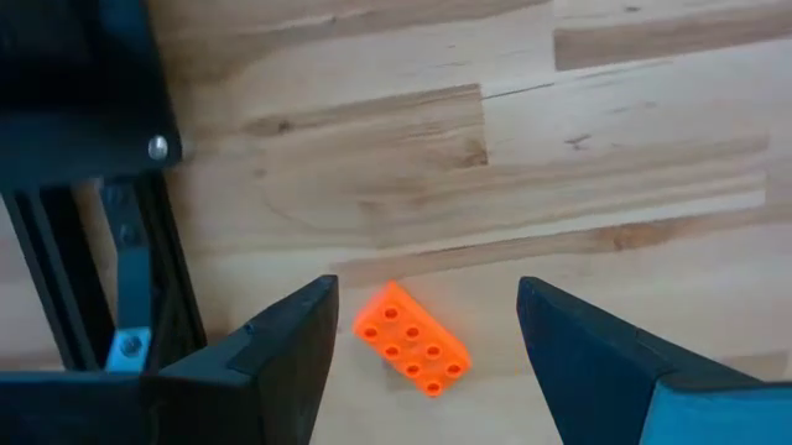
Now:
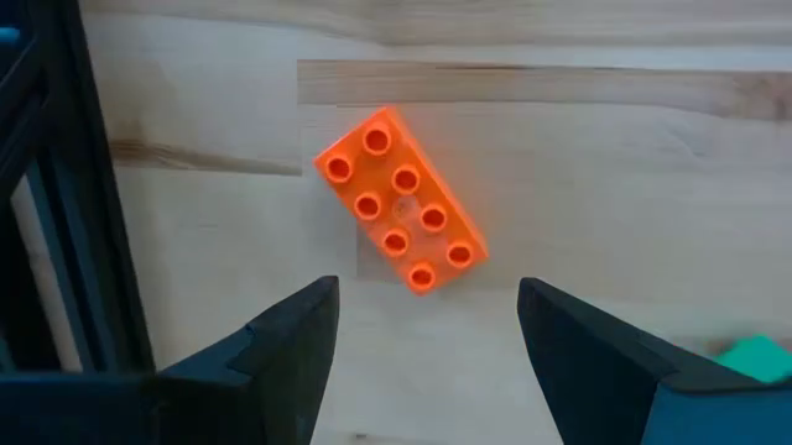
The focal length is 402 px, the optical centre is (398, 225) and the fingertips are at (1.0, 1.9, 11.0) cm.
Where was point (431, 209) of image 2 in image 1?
[430, 346]
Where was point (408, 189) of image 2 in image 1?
[414, 337]
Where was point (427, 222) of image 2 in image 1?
[430, 354]
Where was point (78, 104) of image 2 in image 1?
[189, 316]
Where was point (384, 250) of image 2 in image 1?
[406, 375]
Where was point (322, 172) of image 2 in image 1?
[361, 336]
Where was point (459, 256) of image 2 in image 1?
[453, 370]
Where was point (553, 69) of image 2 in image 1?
[488, 244]
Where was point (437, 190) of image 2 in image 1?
[432, 333]
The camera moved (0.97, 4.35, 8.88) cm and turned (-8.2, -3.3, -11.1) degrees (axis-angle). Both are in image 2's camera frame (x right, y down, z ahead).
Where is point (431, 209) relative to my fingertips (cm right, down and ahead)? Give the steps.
In image 1: (430, 346)
Lens distortion: small
Without the rotation = (430, 346) rotated by (8.2, 3.3, 11.1) degrees = (434, 292)
Shift in y = 292 − 209 = 83 px
Pixels from centre = 292 − 225 = 67 px
Depth = (focal length × move down − pixels from centre × move ahead) / shift = (402 × 4.35 − 67 × 8.88) / 83 = (1748.7 − 594.96) / 83 = 1153.74 / 83 = 13.9 cm
Right of the camera = (x − centre x) × depth / focal length = (431 − 398) × 13.9 / 402 = 1.1 cm
Down from the camera = (y − centre y) × depth / focal length = (209 − 225) × 13.9 / 402 = -0.6 cm
Offset = (right, down, depth) − fingertips = (1.1, -0.6, 13.9) − (1.0, 1.9, 11.0) = (0.1, -2.5, 2.9) cm
Between the fingers? no
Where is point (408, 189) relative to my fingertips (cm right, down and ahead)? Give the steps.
In image 1: (414, 337)
Lens distortion: small
Without the rotation = (414, 337) rotated by (8.2, 3.3, 11.1) degrees = (421, 281)
Shift in y = 281 − 189 = 92 px
Pixels from centre = 281 − 225 = 56 px
Depth = (focal length × move down − pixels from centre × move ahead) / shift = (402 × 4.35 − 56 × 8.88) / 92 = (1748.7 − 497.28) / 92 = 1251.42 / 92 = 13.6 cm
Right of the camera = (x − centre x) × depth / focal length = (408 − 398) × 13.6 / 402 = 0.3 cm
Down from the camera = (y − centre y) × depth / focal length = (189 − 225) × 13.6 / 402 = -1.2 cm
Offset = (right, down, depth) − fingertips = (0.3, -1.2, 13.6) − (1.0, 1.9, 11.0) = (-0.7, -3.1, 2.6) cm
Between the fingers? no
